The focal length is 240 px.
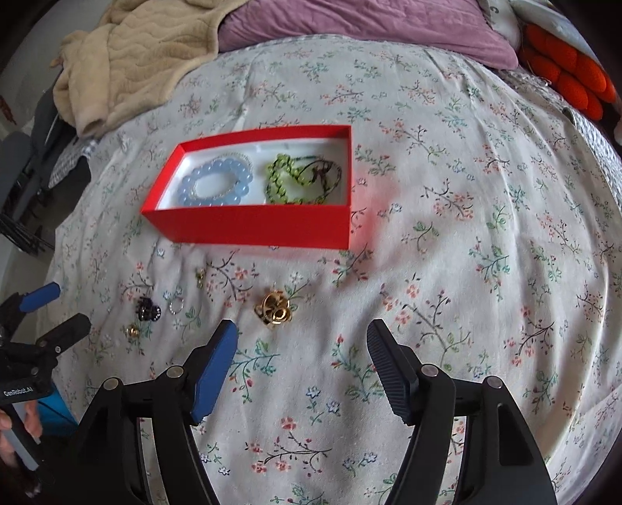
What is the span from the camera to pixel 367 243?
0.19 metres

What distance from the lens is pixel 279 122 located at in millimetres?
267

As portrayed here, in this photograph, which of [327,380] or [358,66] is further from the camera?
[358,66]

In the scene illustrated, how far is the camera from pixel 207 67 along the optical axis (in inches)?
13.81

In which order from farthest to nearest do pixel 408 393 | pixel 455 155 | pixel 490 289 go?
pixel 455 155 → pixel 490 289 → pixel 408 393

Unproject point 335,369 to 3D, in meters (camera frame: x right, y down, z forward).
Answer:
(0.021, 0.073, 0.154)

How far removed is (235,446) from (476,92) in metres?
0.52

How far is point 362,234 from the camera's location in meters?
0.19

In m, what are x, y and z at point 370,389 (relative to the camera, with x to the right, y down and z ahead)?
(0.044, 0.085, 0.141)

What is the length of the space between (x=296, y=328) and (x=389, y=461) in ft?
0.40

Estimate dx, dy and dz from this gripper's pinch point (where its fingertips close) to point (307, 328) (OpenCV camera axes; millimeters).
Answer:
(1, 11, 40)

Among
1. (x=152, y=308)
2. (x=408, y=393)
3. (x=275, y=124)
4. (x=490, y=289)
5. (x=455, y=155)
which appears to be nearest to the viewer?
(x=408, y=393)

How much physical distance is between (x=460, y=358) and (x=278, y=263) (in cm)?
16.1

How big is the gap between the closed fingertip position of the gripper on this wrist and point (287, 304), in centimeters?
5.1

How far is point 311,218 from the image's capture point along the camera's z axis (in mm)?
157

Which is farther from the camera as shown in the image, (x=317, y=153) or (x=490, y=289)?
(x=317, y=153)

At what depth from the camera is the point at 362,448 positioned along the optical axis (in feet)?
0.40

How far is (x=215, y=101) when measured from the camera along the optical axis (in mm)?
318

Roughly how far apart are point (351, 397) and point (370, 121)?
28.5cm

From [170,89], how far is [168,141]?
0.620 ft

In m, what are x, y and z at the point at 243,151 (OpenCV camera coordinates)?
(-0.058, -0.107, 0.207)

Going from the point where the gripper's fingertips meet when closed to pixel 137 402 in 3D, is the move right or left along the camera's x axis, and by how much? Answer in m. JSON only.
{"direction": "left", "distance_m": 0.059}

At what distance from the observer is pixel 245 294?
0.619ft

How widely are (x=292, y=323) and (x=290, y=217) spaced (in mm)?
77

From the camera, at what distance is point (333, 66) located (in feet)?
0.91

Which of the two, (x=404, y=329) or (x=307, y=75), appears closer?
(x=404, y=329)

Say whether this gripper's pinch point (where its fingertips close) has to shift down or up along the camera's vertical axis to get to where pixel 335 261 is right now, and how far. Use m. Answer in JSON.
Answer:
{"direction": "up", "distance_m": 0.038}
